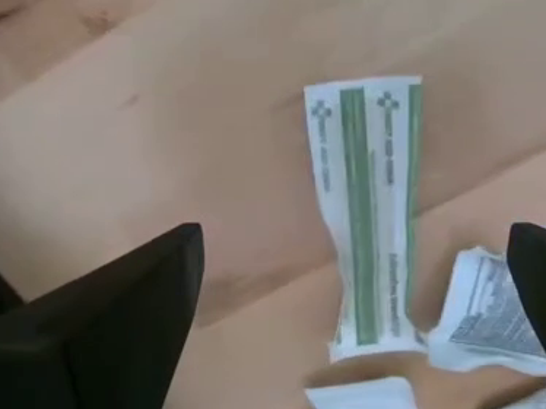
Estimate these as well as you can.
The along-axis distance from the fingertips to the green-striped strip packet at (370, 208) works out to 37 mm.
